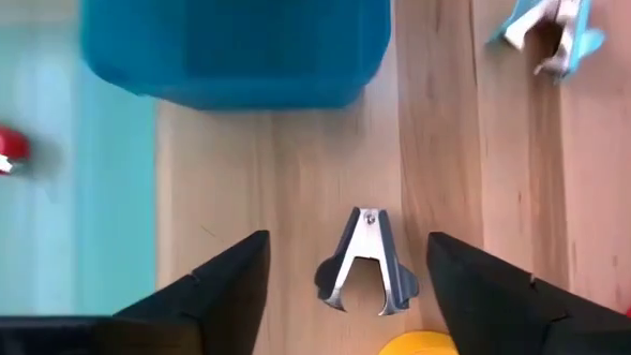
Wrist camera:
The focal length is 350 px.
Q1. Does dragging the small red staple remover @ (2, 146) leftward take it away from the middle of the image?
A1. yes

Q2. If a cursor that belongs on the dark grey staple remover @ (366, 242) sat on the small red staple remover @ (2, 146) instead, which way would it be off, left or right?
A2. left

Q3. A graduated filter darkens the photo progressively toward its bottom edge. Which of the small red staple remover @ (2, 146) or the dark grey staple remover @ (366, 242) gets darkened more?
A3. the dark grey staple remover

